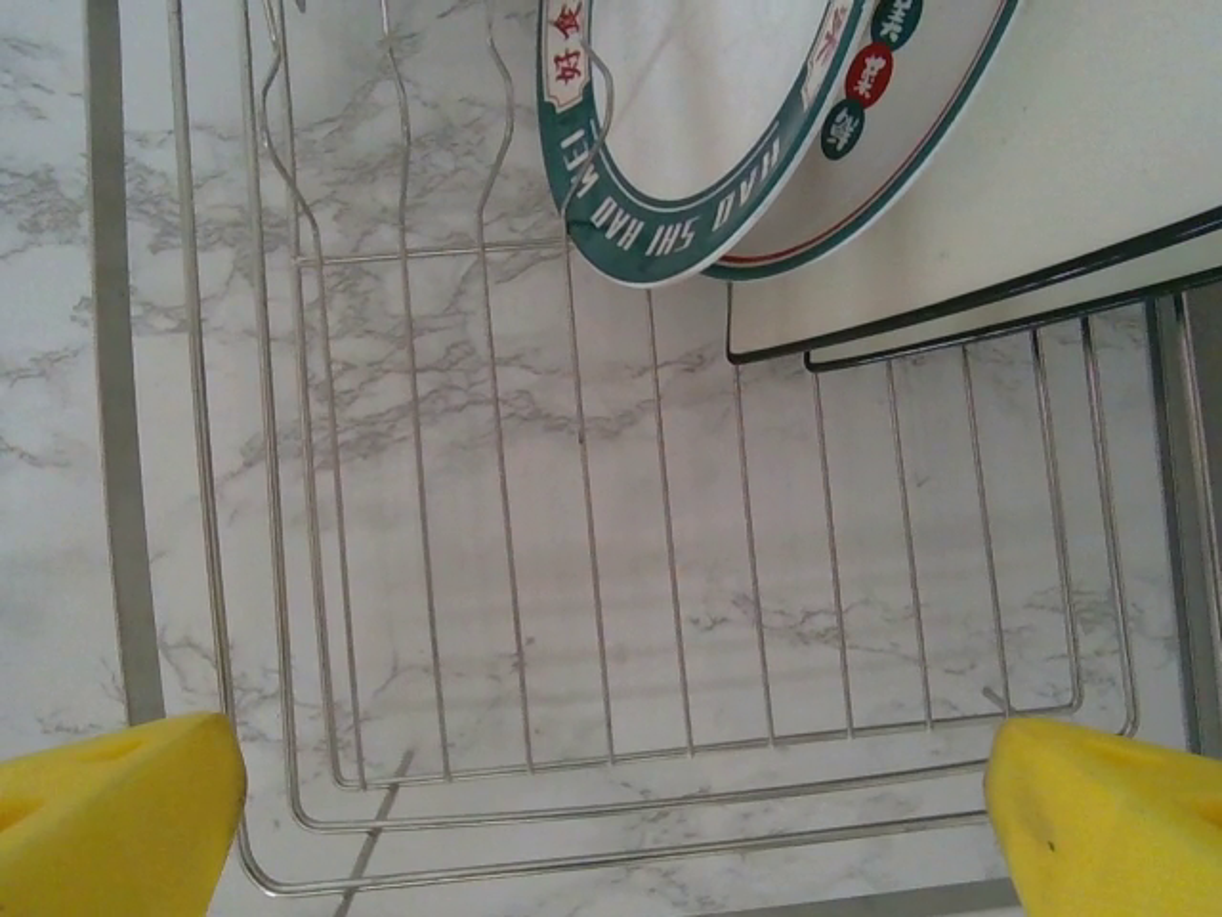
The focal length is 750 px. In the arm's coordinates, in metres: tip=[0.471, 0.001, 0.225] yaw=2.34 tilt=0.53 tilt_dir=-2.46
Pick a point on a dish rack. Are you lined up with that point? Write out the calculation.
Dish rack: pixel (944, 734)
Spot straight below the gripper: (589, 604)
Error right in the image ≈ 0.144 m
Error up in the image ≈ -0.053 m
Image right, in the arm's axes = (cos(yaw), sin(yaw)) = (cos(2.34), sin(2.34)) = (-0.696, 0.718)
Image up, in the arm's axes = (-sin(yaw), cos(yaw)) = (-0.718, -0.696)
Move = error right · image right + error up · image up = 0.144 · (-0.696, 0.718) + (-0.053) · (-0.718, -0.696) = (-0.062, 0.140) m
Target = tip + move = (0.471, 0.001) + (-0.062, 0.140) = (0.409, 0.141) m
Distance to move = √((-0.062)² + 0.140²) = 0.153 m
Lined up (within 0.02 m)? 0.153 ≥ 0.02, so no
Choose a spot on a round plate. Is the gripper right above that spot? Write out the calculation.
Round plate: pixel (718, 104)
Spot straight below the gripper: (589, 604)
Error right in the image ≈ 0.034 m
Error up in the image ≈ 0.152 m
Image right, in the arm's axes = (cos(yaw), sin(yaw)) = (cos(2.34), sin(2.34)) = (-0.696, 0.718)
Image up, in the arm's axes = (-sin(yaw), cos(yaw)) = (-0.718, -0.696)
Move = error right · image right + error up · image up = 0.034 · (-0.696, 0.718) + 0.152 · (-0.718, -0.696) = (-0.133, -0.081) m
Target = tip + move = (0.471, 0.001) + (-0.133, -0.081) = (0.338, -0.080) m
Distance to move = √((-0.133)² + (-0.081)²) = 0.156 m
Lined up (within 0.02 m)? 0.156 ≥ 0.02, so no
